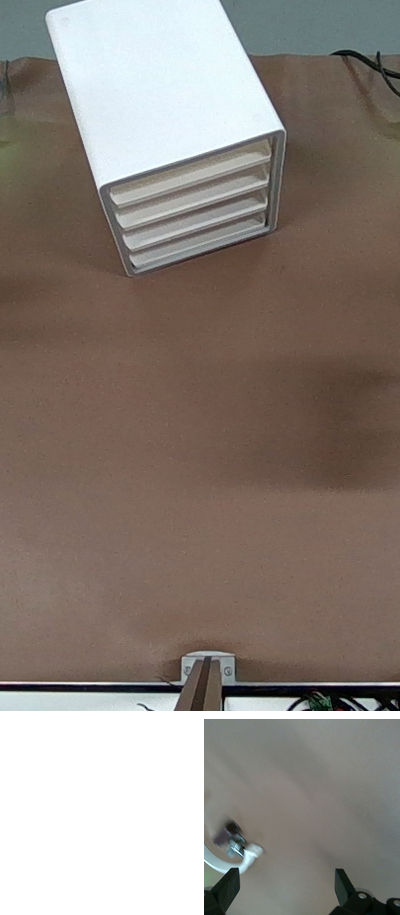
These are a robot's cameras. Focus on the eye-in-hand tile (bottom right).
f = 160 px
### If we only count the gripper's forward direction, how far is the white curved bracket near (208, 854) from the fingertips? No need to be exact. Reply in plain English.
Along the gripper's pointing direction, the white curved bracket near (208, 854) lies ahead of the fingertips by 23 cm.

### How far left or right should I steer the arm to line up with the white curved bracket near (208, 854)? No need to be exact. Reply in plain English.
Taken left-right from the claw, the white curved bracket near (208, 854) is located 21 cm left.

